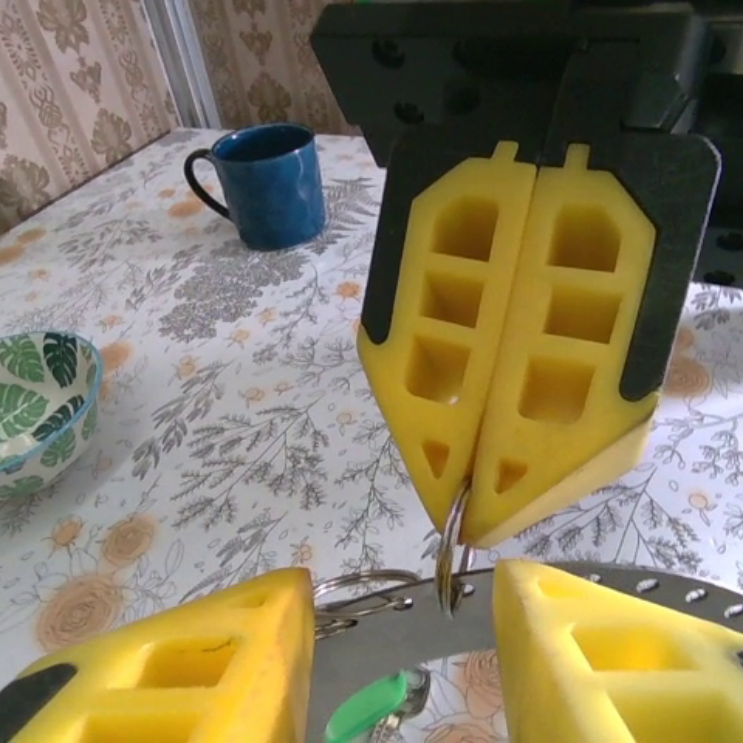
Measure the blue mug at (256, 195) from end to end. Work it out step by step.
Real size ≈ 11.1 cm
Edges: (245, 129), (265, 250)
Size in pixels = sqrt((265 - 245)^2 + (250 - 129)^2) = 123 px
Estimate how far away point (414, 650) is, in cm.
10.7
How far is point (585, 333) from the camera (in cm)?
10.0
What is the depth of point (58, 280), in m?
0.540
